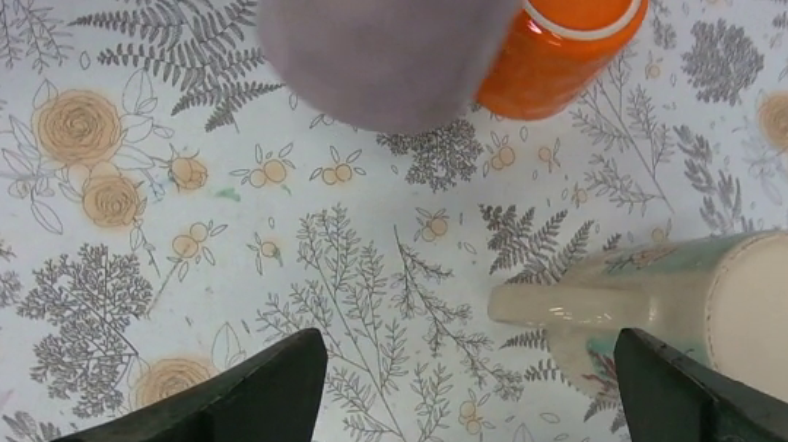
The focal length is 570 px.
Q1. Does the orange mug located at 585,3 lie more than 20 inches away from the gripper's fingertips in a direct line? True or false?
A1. False.

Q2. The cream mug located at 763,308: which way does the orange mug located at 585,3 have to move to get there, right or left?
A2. right

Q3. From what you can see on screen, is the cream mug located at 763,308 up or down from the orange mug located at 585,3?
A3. down

